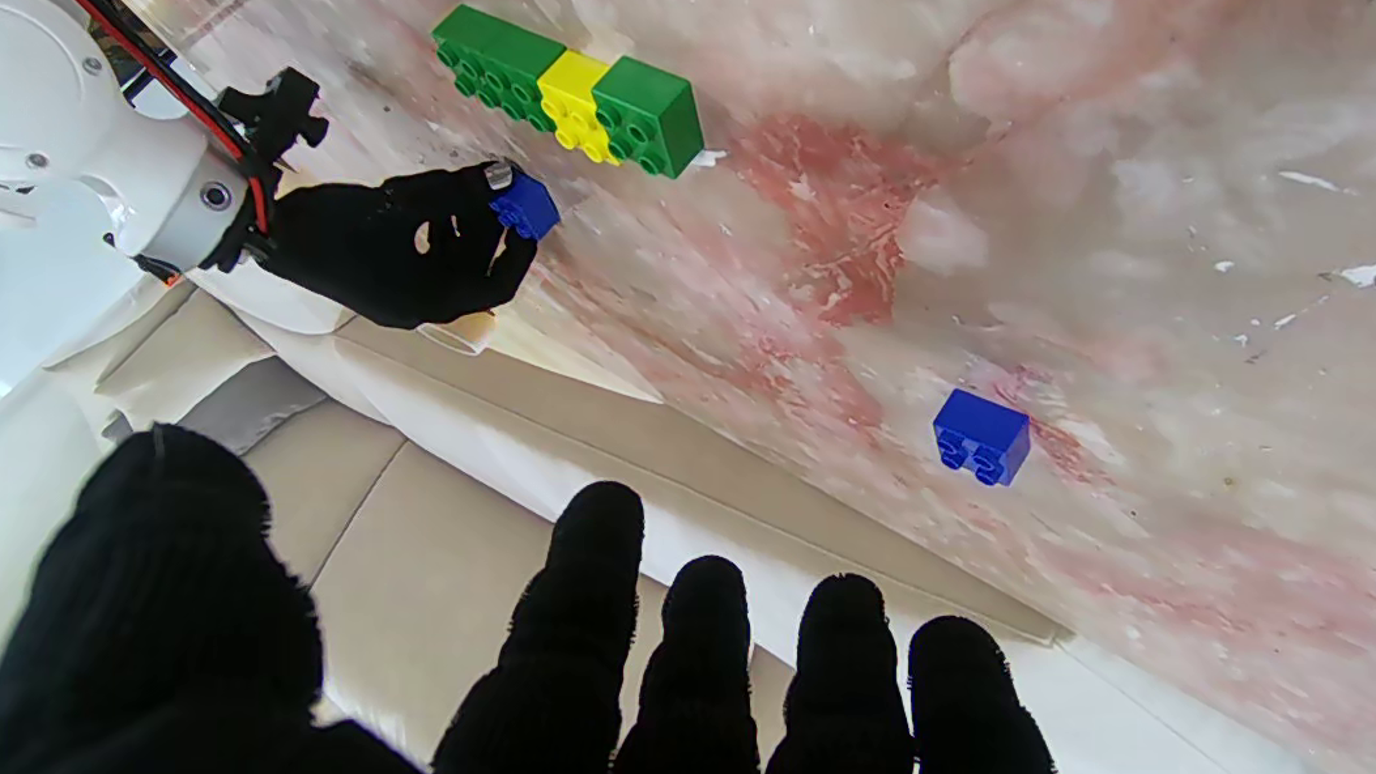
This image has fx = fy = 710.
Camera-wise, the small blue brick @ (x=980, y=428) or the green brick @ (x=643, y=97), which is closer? The green brick.
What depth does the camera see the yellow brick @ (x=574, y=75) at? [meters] It's roughly 0.263 m from the lens.
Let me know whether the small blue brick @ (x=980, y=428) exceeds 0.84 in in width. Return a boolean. True
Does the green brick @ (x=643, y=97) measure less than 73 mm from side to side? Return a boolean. True
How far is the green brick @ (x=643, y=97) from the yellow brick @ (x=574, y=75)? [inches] Somewhere around 1.4 in.
